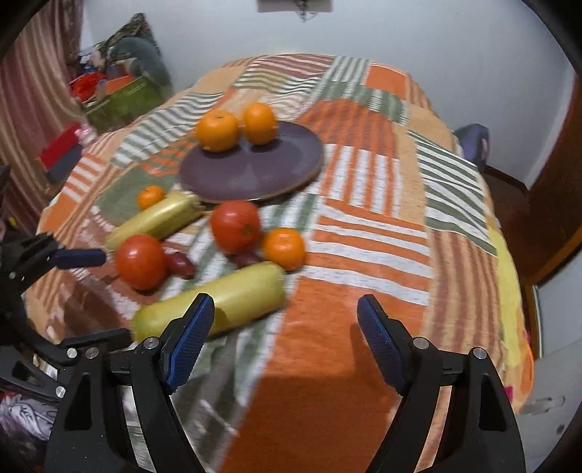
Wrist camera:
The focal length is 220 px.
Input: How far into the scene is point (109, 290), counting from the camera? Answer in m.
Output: 0.171
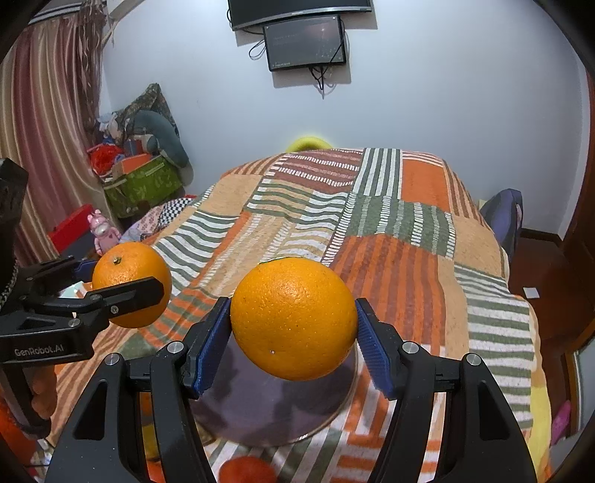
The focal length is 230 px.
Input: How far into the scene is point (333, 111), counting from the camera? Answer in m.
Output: 1.042
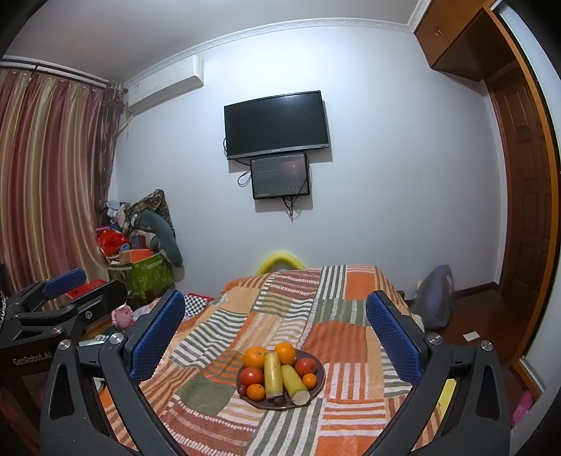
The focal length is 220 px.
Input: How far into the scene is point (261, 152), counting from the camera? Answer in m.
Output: 1.413
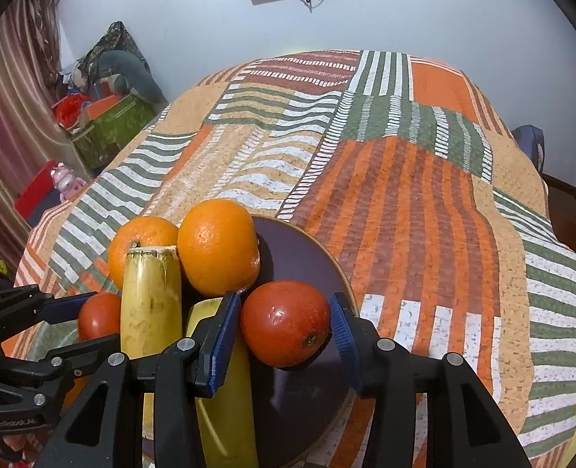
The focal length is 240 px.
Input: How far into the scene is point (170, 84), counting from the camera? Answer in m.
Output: 1.119
